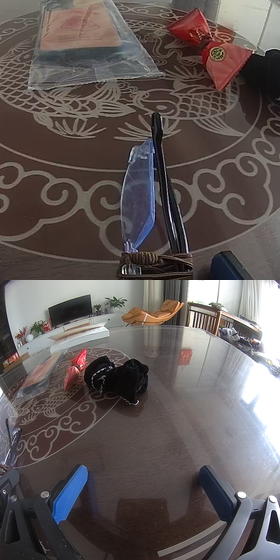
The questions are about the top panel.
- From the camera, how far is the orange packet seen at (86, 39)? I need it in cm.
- 22.2cm
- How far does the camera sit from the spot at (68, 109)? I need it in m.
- 0.174m
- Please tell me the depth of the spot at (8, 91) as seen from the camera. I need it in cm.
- 18.4cm
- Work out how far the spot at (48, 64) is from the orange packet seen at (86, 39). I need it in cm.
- 4.3cm
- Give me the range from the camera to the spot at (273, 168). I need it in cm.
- 16.2cm
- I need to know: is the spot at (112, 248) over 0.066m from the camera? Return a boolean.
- true
